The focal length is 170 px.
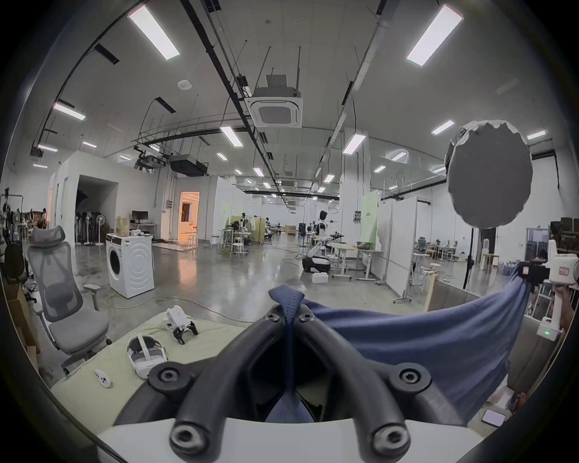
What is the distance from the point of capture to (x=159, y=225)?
5801mm

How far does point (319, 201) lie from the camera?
7631 mm

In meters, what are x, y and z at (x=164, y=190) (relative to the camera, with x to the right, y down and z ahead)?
(-5.320, -1.775, 5.847)

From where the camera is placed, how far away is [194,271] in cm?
342.2

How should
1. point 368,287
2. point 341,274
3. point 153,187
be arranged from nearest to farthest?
point 368,287, point 341,274, point 153,187

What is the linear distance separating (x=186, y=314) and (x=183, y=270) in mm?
2039

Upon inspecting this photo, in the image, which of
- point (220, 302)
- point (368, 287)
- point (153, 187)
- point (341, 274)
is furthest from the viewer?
point (153, 187)

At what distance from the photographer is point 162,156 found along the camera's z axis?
5279mm

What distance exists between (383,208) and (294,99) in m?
3.04

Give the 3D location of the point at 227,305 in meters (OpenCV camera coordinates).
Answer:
(-0.885, 1.044, 2.164)

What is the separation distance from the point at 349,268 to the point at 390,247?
68.01 inches

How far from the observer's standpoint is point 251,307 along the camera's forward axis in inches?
87.13

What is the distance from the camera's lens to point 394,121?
4.48m

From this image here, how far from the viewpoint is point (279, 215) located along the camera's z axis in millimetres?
7591

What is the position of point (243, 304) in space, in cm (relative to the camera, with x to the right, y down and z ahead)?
(-67.1, 105.6, 226.8)

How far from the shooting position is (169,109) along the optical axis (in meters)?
4.23

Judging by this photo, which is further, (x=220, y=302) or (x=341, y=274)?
(x=341, y=274)

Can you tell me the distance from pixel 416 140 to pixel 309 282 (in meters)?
6.97

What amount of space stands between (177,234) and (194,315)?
6.01m

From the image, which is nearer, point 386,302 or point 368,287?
point 386,302

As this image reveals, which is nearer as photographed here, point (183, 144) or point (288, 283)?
point (288, 283)

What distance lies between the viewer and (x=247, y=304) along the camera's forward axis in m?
2.30

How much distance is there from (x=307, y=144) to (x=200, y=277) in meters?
6.77
